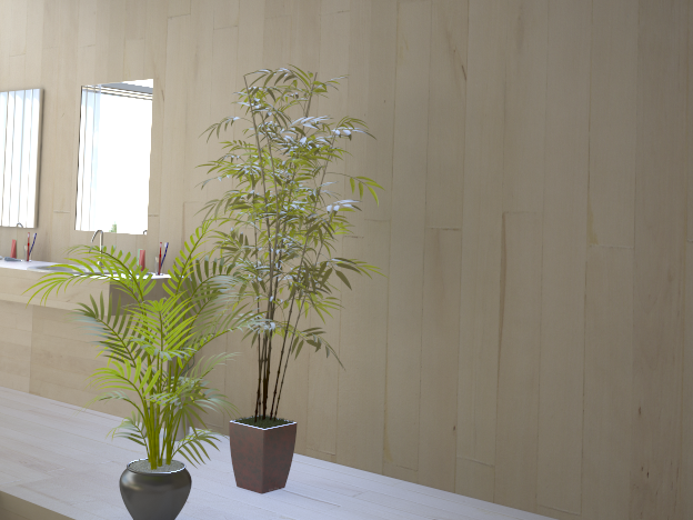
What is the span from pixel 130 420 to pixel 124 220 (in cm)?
201

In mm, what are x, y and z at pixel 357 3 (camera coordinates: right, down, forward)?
(51, -1182, 4471)

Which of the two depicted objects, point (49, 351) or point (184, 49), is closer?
point (184, 49)

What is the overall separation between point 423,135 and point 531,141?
1.68ft

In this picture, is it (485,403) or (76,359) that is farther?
(76,359)

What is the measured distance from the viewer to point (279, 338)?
4.79 m

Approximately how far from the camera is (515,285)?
4008 mm

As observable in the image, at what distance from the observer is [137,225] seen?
5.44 metres

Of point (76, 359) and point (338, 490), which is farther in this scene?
point (76, 359)

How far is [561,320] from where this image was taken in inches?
153

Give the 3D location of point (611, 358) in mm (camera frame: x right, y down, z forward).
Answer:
(982, 360, 3776)

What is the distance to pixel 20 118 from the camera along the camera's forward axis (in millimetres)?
6095

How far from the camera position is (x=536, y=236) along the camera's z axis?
395 centimetres

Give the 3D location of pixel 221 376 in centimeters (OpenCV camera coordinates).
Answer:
(-64, 59, 504)

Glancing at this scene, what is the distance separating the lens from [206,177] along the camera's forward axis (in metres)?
5.09

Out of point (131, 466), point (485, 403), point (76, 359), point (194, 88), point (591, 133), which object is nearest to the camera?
point (131, 466)

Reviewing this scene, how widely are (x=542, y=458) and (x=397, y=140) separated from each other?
1.45 m

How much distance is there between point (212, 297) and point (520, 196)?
1.29 metres

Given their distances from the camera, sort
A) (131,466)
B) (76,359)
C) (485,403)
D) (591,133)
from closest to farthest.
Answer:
(131,466)
(591,133)
(485,403)
(76,359)

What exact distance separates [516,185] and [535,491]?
120 centimetres

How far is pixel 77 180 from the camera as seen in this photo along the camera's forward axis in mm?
5774

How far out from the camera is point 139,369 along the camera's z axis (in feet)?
11.2

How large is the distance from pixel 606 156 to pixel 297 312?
5.51 ft
